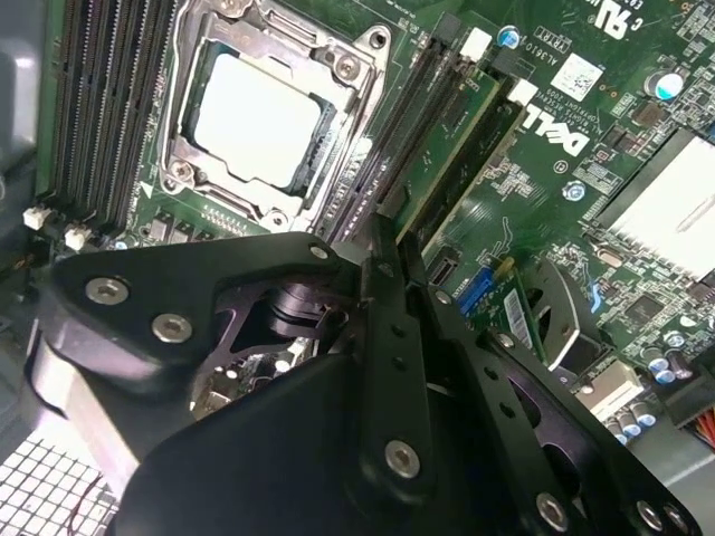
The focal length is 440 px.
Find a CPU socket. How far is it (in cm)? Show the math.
Position in the image: (274, 97)
Endpoints: (167, 93), (360, 135)
Size in the image = √((360 - 167)² + (135 - 93)²) = 198 px
Physical size ≈ 7.8 cm
Distance from the camera = focal length · physical size / size in the image = 440 · 7.8 / 198 = 17.3 cm
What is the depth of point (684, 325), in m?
0.194
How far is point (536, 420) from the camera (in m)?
0.106
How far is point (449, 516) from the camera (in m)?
0.066
